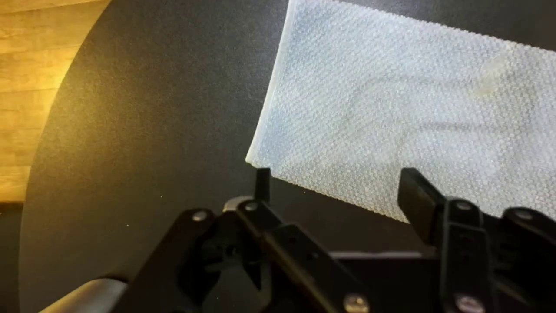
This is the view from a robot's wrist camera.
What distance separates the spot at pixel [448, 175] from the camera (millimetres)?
Its depth is about 295 mm.
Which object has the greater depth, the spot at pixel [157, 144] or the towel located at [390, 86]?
The spot at pixel [157, 144] is the farther one.
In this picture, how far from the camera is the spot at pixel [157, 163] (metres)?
0.355 m, roughly.
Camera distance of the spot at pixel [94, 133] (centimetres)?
Its depth is about 36.7 cm.
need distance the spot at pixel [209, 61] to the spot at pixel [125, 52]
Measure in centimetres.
I'd say 9.8 cm.
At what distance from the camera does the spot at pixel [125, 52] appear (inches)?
13.7 in.
